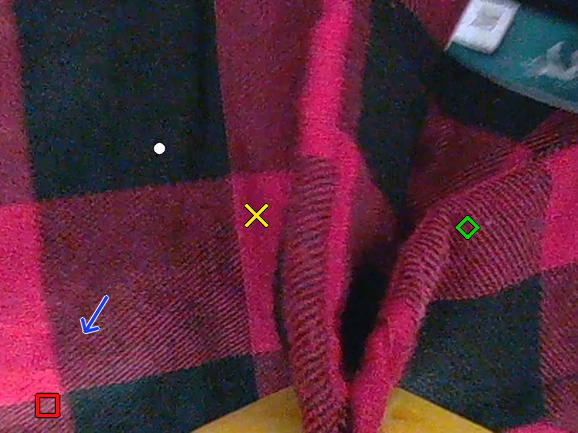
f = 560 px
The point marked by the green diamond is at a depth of 108 millimeters.
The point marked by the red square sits 121 millimeters from the camera.
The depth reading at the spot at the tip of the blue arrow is 119 millimeters.
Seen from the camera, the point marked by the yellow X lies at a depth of 119 millimeters.
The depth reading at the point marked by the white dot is 118 millimeters.
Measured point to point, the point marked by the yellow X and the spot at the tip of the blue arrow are 42 millimeters apart.
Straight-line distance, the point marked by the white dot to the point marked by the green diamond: 65 millimeters.
